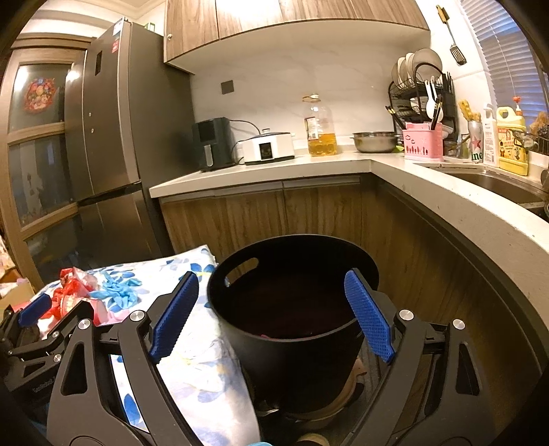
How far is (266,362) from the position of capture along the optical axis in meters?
0.18

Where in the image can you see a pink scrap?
[264, 335]

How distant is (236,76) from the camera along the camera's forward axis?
3.730 ft

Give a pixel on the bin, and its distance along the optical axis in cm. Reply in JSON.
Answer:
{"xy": [292, 360], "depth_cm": 17.0}

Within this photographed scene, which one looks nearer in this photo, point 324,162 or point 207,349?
point 207,349

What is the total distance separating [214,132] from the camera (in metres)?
1.08

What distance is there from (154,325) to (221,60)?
4.867ft

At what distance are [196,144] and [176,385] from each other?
3.771ft

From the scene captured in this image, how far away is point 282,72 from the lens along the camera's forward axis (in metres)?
1.09

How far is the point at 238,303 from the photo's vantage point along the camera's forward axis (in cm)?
32.3

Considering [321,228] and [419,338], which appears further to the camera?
[321,228]

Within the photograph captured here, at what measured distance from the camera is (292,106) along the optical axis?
1155 mm

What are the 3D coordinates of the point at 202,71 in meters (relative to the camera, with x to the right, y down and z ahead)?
(-0.490, -1.033, 1.150)

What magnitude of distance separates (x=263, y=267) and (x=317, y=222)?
48.3cm

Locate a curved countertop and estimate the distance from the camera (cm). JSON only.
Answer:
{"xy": [428, 192], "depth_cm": 27.7}

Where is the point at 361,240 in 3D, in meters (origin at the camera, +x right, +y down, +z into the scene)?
(0.367, 0.090, 0.794)

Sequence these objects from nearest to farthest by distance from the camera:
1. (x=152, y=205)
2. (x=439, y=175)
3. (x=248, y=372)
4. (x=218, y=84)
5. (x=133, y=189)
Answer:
1. (x=248, y=372)
2. (x=439, y=175)
3. (x=133, y=189)
4. (x=152, y=205)
5. (x=218, y=84)

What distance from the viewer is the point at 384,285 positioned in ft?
2.11

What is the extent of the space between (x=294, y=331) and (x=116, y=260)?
1128 mm

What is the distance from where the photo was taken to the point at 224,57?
39.80 inches
